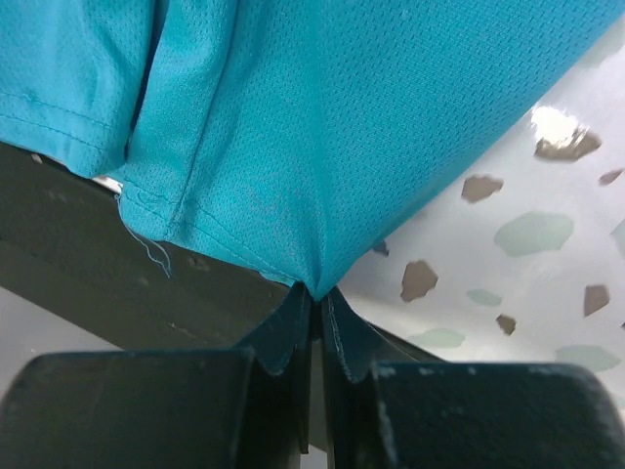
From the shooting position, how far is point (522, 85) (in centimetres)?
8.5

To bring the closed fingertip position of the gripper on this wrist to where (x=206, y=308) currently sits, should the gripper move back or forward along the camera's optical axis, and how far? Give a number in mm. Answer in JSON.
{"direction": "forward", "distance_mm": 28}

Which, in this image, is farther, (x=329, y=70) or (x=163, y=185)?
(x=163, y=185)

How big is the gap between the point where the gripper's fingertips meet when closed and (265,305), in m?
0.029

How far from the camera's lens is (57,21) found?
10.8 centimetres

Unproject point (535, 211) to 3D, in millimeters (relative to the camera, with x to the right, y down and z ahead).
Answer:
(61, -8, 108)

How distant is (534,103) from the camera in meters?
0.089

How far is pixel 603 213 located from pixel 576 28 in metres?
0.050

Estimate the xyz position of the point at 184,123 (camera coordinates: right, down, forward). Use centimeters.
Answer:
(-3.8, -3.3, 10.7)

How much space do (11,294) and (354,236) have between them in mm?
232

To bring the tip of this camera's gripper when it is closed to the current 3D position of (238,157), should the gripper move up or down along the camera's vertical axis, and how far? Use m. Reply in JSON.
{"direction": "up", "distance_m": 0.042}

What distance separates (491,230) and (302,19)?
0.258 feet

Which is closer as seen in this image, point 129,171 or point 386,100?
point 386,100

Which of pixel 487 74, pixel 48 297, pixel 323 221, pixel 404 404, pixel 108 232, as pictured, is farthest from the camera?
pixel 48 297

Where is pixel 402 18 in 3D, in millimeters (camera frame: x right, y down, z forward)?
(18, -49, 84)

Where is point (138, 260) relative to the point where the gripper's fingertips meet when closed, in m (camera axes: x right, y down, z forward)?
(-0.080, -0.009, 0.022)

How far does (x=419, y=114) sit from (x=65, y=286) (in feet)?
0.659

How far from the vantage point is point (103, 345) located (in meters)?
0.232

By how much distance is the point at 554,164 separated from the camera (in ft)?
0.324

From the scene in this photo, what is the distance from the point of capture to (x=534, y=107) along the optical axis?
92 millimetres

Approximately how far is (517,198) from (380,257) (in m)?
0.047

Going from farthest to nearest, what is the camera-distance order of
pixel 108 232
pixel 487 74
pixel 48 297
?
pixel 48 297 → pixel 108 232 → pixel 487 74

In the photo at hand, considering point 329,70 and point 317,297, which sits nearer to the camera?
point 329,70

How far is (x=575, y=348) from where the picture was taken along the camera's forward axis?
133 millimetres

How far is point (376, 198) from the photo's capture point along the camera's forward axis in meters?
0.102

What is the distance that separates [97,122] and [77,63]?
0.017 m

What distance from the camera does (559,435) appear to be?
2.9cm
